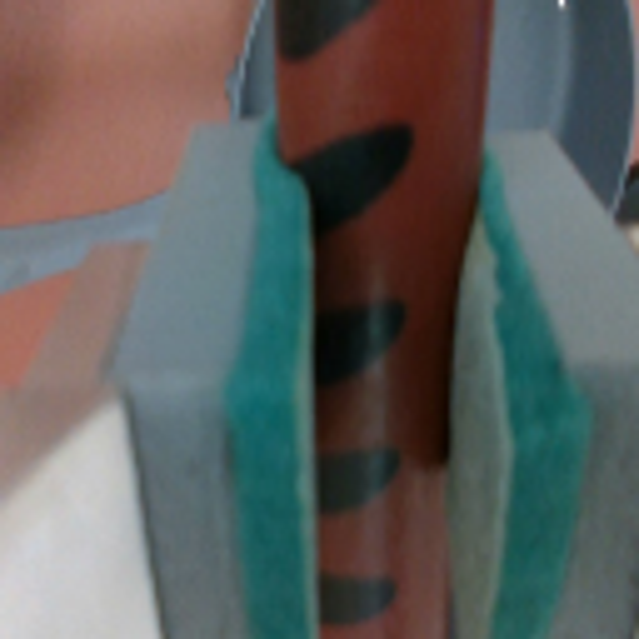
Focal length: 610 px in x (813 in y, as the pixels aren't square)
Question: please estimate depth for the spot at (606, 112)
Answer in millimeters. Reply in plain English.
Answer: The spot at (606, 112) is at a depth of 252 millimeters.

